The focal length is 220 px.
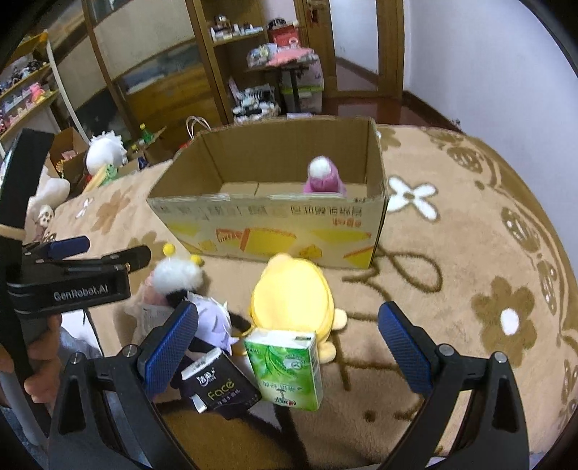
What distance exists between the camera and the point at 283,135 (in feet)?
0.89

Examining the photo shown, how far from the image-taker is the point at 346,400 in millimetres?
163

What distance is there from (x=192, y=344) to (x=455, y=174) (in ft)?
1.46

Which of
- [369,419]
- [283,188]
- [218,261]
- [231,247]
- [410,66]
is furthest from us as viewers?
[410,66]

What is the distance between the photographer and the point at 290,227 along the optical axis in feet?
0.66

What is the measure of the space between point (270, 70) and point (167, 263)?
4.038 feet

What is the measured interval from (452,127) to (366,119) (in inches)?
62.16

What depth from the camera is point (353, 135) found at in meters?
0.25

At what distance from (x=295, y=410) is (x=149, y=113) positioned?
1.72 meters

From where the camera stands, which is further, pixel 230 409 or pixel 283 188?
pixel 283 188

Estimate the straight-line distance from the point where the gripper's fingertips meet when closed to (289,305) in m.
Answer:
0.06

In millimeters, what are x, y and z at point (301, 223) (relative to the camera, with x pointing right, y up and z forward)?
(12, 14, 191)

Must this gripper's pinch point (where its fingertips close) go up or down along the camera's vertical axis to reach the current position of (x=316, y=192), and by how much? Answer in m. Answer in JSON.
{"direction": "up", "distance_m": 0.081}

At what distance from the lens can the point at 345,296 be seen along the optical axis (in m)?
0.23

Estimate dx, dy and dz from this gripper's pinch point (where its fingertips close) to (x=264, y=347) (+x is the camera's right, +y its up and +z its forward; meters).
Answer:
(-0.018, -0.040, 0.018)

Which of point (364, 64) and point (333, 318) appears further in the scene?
point (364, 64)

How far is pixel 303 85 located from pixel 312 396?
1.59 meters

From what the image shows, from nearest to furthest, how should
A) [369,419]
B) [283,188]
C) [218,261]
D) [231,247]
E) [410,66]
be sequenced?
[369,419], [231,247], [218,261], [283,188], [410,66]

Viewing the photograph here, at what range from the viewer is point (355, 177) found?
11.88 inches

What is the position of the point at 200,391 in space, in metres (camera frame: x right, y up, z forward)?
(-0.074, -0.128, 0.147)

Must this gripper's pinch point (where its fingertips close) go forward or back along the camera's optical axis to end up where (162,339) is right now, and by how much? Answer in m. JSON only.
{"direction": "back", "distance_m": 0.057}

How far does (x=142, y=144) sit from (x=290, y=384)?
1359 mm

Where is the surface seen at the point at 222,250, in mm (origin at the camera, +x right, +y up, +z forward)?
(-80, -13, 265)

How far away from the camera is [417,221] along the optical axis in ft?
0.84

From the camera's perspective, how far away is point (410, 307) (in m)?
0.20

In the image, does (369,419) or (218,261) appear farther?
(218,261)

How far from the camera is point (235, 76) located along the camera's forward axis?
1.16 m
